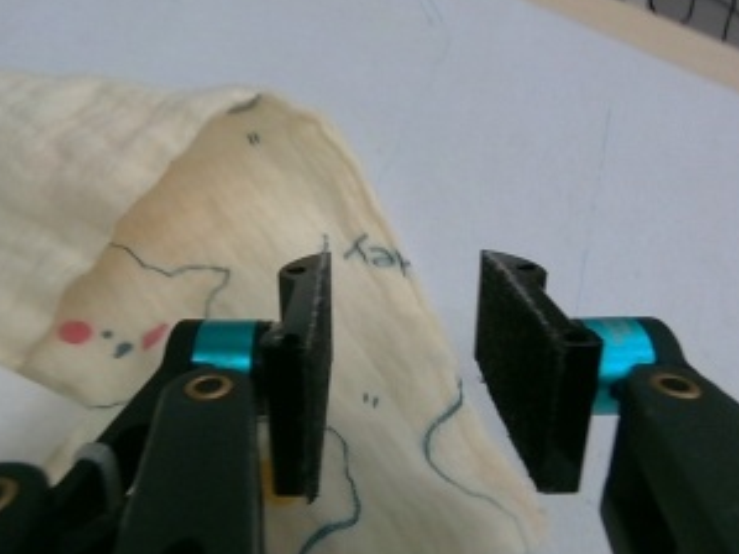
**Question:** Is the distance from the camera to the point at <606, 451> greater than the distance to the point at <21, 372>? True or false?
**Answer:** true

**Question:** Estimate the true distance between the point at <547, 243> and the point at <21, 372>. In cm, please.
**Answer:** 15.0cm

**Question:** Does the point at <21, 307> or the point at <547, 243> sit farther from the camera?
**Answer:** the point at <547, 243>

**Question:** Could you check if the point at <456, 174> is closer to the camera than 36cm? True or false?
**Answer:** true

**Question:** Is the point at <404, 354> less than 20cm from the camera? True or false?
**Answer:** true

**Question:** Is the point at <124, 13> more than 35cm from where the picture was taken? True or false?
**Answer:** false

**Question:** How far is the point at <124, 13> located from the point at <21, 307> in cm?
**Answer:** 13.8cm

